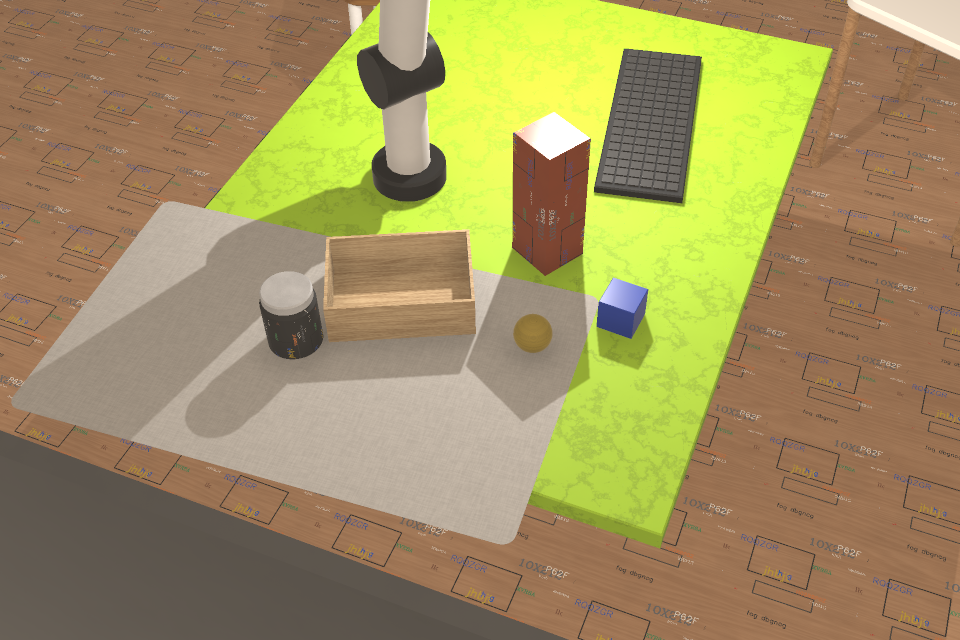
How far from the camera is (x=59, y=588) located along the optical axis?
1.058 metres

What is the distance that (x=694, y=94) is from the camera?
180.8 cm

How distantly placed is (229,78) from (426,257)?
5.438ft

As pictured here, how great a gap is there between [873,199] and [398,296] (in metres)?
1.535

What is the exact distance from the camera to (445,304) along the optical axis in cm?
144.4

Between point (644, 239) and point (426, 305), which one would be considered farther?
point (644, 239)

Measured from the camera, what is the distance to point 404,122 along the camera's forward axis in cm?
158.4

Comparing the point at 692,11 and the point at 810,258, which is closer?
the point at 810,258

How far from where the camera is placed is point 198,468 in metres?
2.162

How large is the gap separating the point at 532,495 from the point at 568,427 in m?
0.105

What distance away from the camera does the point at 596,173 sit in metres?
1.703

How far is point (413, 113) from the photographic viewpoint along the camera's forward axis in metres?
1.577

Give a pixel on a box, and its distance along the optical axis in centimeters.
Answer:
(549, 192), 144.7 centimeters

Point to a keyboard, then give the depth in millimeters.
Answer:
(650, 126), 1755 millimeters

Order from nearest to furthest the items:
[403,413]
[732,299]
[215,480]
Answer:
[403,413]
[732,299]
[215,480]

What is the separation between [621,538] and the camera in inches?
80.49

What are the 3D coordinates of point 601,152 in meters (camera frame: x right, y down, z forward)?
(0.186, -0.257, 1.736)

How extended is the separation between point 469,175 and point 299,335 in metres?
0.422

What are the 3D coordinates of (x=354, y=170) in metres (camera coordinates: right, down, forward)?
(-0.190, -0.226, 1.717)
